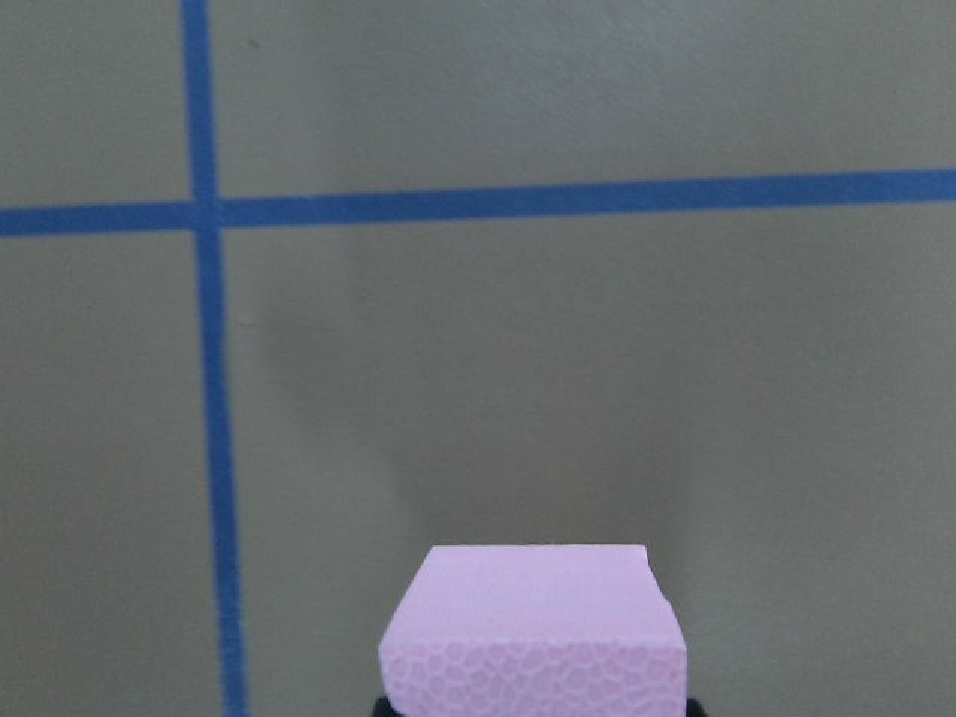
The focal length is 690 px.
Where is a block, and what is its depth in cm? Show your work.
Position in the image: (502, 631)
Opposite edges: (387, 631), (678, 631)
Apparent size = 678 - 387 = 291 px
True size ≈ 5.7 cm
Distance from the camera = focal length * true size / apparent size = 690 * 5.7 / 291 = 13.5 cm
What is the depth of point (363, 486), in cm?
24.6
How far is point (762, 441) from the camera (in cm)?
23.3
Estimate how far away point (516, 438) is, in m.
0.241
